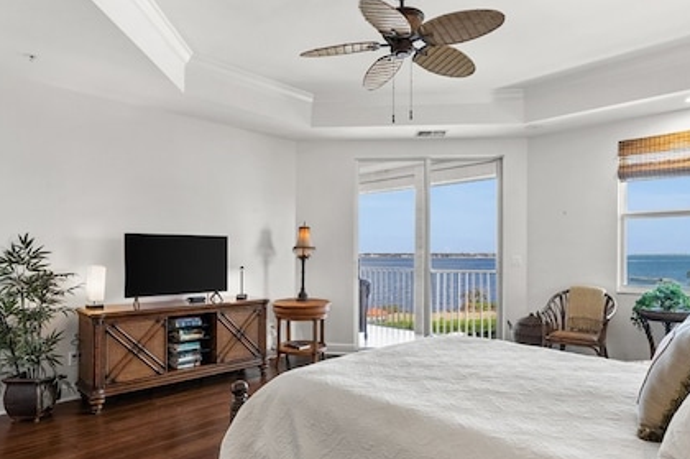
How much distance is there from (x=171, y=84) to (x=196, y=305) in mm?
1850

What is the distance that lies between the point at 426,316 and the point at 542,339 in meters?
1.33

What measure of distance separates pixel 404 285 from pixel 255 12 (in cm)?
338

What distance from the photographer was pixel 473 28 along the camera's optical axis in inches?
91.4

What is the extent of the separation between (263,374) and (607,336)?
3.44 meters

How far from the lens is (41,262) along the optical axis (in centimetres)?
354

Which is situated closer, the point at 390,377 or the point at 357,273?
the point at 390,377

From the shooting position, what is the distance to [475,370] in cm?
203

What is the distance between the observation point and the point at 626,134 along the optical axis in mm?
4481

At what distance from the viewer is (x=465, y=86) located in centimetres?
447

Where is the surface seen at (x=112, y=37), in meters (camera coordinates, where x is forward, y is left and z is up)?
(2.84, 1.43, 1.17)

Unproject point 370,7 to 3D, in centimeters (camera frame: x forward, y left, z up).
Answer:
(227, -12, 108)

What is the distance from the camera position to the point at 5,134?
11.3ft

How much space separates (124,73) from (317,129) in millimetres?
2016

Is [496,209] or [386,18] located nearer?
[386,18]

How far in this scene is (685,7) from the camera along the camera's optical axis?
9.96ft

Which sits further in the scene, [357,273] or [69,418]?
[357,273]

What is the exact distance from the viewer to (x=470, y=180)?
17.9ft

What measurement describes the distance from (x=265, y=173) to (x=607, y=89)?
346cm

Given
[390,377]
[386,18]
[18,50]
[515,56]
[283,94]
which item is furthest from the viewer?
[283,94]

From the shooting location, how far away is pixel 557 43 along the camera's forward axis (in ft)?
11.8

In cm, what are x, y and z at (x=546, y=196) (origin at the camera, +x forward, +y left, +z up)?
(494, -219, 34)

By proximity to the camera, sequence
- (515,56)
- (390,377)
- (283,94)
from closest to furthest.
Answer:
1. (390,377)
2. (515,56)
3. (283,94)
